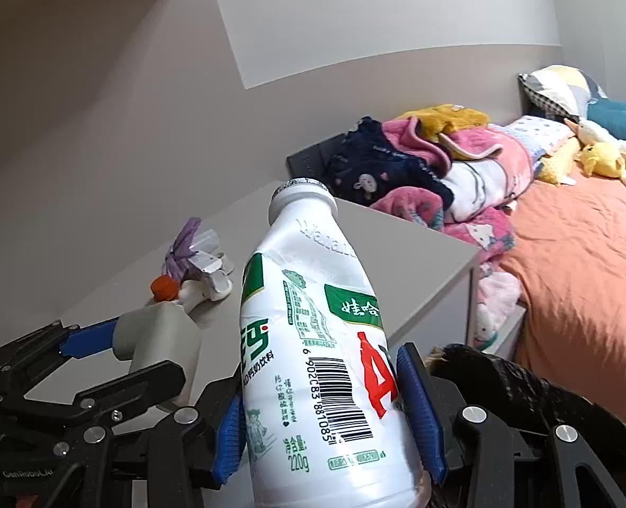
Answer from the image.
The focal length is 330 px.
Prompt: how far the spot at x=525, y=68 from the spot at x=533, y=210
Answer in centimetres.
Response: 105.2 cm

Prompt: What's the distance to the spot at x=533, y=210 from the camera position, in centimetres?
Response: 81.3 cm

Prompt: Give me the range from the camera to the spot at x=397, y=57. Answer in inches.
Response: 30.9 in

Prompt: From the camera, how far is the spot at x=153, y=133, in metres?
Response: 0.533 m

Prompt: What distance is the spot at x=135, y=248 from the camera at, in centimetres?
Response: 58.5 cm

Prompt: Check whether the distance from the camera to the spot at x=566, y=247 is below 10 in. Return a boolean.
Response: false

